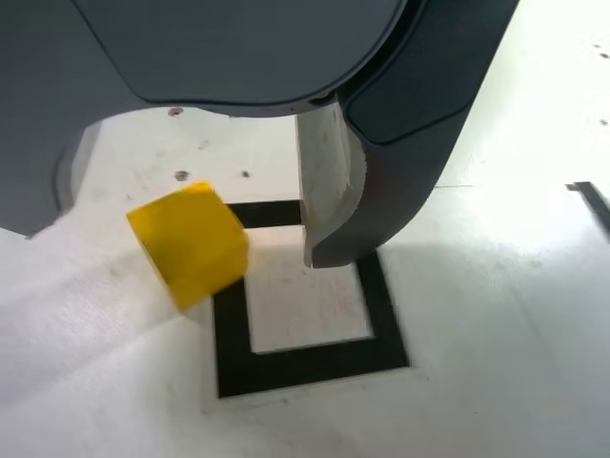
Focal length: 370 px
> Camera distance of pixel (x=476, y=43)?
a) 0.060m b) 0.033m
a) 0.060m
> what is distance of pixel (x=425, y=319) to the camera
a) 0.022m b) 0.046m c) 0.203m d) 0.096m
c) 0.203m
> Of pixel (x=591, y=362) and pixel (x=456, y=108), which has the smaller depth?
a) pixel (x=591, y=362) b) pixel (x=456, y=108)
b) pixel (x=456, y=108)
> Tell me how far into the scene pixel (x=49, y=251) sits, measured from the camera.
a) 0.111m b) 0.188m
b) 0.188m
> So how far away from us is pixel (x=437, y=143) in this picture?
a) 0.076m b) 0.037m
a) 0.076m
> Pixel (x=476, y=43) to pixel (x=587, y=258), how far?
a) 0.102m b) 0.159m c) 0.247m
c) 0.247m
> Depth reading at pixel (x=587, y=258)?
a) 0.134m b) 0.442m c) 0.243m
c) 0.243m
